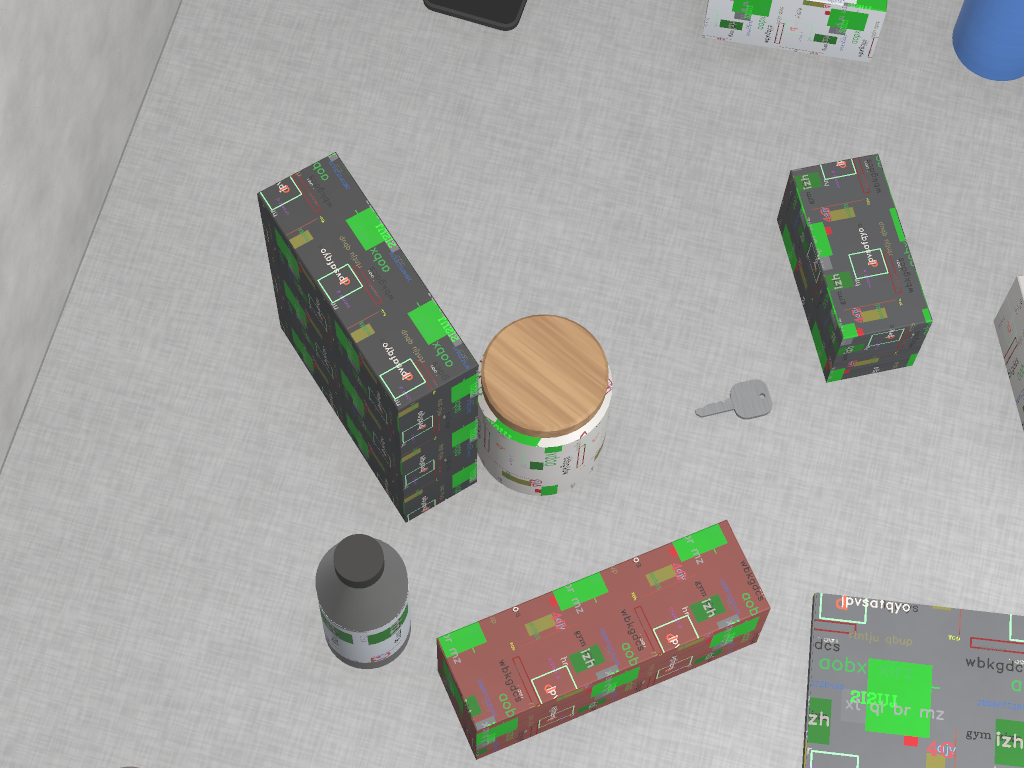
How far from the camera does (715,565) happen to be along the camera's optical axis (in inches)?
55.43

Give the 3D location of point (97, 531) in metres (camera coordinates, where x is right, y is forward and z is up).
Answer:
(-0.274, 1.488, -0.097)

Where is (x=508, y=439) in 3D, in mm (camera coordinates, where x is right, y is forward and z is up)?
(-2, 1422, -35)

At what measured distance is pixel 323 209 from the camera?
1.364 meters

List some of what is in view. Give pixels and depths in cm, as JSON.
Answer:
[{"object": "box", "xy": [853, 268], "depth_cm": 149.3}]

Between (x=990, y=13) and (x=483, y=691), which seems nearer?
(x=483, y=691)

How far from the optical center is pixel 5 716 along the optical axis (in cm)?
143.8

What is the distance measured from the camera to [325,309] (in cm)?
135.9

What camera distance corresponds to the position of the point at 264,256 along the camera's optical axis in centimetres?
157.0

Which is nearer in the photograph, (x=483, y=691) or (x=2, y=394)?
(x=483, y=691)

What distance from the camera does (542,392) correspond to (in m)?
1.410

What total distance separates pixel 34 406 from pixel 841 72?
2.042 feet

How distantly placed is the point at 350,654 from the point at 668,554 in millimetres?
211

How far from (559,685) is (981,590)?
30.4cm

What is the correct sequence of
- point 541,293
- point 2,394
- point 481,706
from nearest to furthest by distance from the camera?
point 481,706 < point 541,293 < point 2,394

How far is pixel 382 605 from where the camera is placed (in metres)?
1.361

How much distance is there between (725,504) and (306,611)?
11.29 inches

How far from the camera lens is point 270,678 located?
145.1cm
